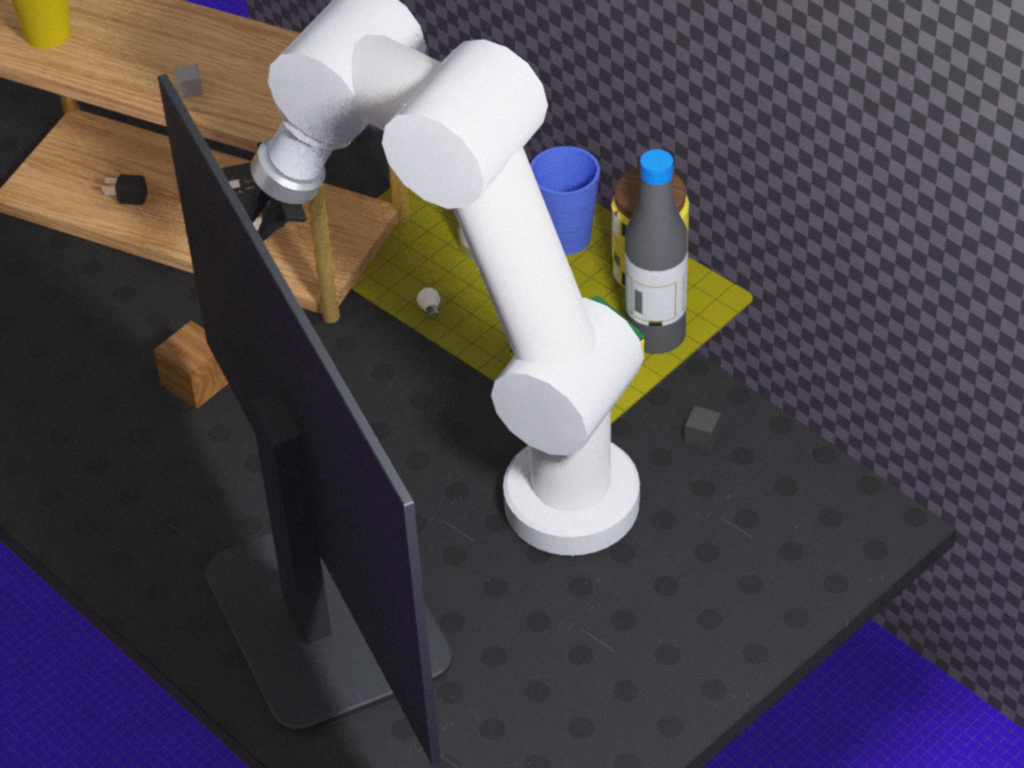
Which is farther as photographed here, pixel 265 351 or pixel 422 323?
pixel 422 323

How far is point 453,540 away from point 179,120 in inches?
19.35

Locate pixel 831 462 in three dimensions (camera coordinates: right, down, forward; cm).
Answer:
(30.3, 7.5, 237.8)

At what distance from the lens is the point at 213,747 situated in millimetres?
3129

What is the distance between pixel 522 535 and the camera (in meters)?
2.32

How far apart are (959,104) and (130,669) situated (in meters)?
1.33

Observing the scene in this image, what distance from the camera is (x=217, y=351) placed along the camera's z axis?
231.4 cm

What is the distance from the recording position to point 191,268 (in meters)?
2.58

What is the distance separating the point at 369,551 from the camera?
1.96 m

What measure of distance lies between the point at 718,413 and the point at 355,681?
0.45 m

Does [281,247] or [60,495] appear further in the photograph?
[281,247]

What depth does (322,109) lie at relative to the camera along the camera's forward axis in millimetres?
2151

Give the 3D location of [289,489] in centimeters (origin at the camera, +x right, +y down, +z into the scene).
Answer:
(-18.6, 8.8, 209.0)

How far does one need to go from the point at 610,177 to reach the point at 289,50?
102.7cm

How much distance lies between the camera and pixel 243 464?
2.40 metres

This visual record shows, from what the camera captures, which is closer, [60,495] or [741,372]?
[60,495]

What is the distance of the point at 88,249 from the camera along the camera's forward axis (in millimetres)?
2615
